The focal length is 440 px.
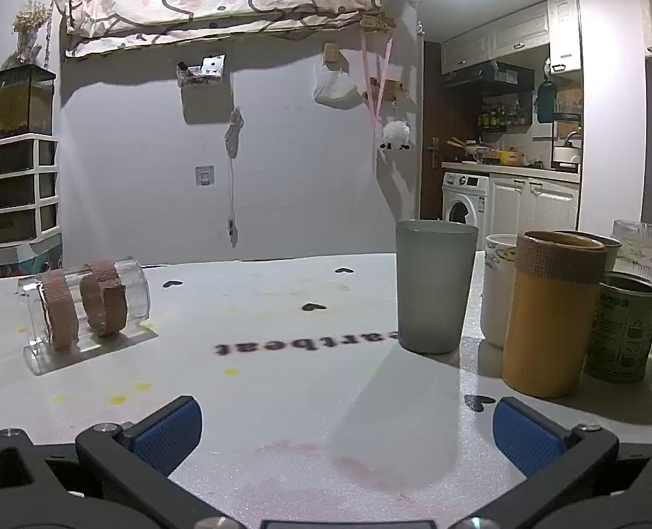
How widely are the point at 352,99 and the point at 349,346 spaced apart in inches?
41.41

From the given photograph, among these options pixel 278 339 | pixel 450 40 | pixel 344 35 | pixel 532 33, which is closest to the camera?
pixel 278 339

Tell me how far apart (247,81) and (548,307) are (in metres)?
1.15

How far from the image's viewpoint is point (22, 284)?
36.5 centimetres

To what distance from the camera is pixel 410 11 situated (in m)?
1.24

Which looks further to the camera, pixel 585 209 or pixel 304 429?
pixel 585 209

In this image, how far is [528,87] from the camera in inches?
110.59

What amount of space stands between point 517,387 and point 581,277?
0.10m

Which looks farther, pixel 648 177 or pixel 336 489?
pixel 648 177

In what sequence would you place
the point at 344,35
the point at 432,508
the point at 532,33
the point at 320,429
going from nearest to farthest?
the point at 432,508 < the point at 320,429 < the point at 344,35 < the point at 532,33

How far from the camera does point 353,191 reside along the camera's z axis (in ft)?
4.43

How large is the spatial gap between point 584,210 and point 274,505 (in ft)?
7.12

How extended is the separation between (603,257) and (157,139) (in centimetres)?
121.0

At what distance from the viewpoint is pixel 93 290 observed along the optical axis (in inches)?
15.12

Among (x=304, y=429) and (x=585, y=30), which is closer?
(x=304, y=429)

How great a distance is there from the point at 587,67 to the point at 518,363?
211.4 cm

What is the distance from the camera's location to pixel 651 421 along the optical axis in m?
0.25

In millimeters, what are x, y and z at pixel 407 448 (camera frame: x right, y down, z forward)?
(49, 113, 252)

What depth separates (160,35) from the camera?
3.564 ft

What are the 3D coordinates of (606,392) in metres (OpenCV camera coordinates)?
(0.229, 0.102, 0.298)

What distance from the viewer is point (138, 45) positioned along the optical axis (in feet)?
3.54

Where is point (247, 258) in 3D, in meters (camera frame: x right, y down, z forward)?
(-0.238, -0.018, 1.335)

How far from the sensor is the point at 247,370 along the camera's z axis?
357 millimetres
